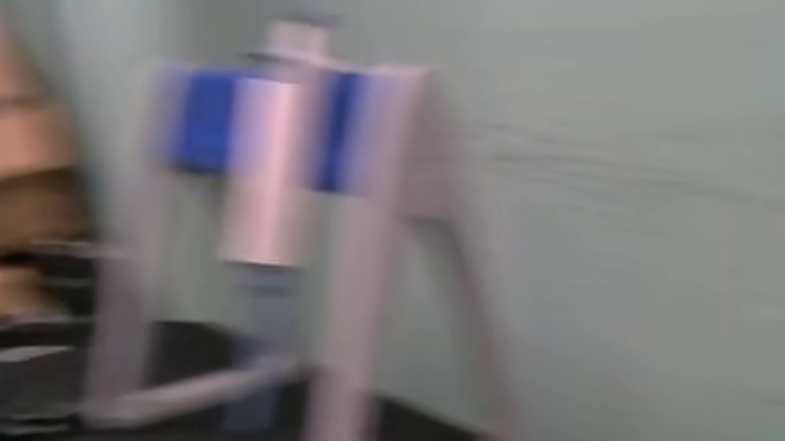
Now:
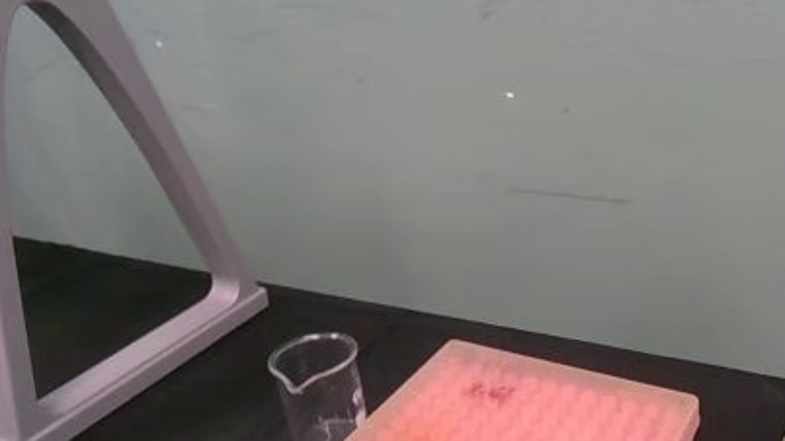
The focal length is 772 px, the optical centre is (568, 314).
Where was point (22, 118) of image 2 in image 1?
[348, 272]
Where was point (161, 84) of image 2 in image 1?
hidden
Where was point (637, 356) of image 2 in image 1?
out of view
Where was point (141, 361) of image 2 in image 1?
out of view
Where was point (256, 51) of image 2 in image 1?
[544, 242]
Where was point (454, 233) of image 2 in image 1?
[692, 423]
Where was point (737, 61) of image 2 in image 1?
out of view
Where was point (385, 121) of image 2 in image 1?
[645, 314]
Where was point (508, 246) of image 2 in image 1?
out of view
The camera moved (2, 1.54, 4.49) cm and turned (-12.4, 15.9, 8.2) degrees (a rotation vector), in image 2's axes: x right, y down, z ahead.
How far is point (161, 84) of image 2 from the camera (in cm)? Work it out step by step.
Same point in image 1: hidden, so can't triangulate
Estimated depth ≈ 81.2 cm
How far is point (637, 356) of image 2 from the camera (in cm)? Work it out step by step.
Same point in image 1: out of view, so can't triangulate
Estimated depth ≈ 42.2 cm
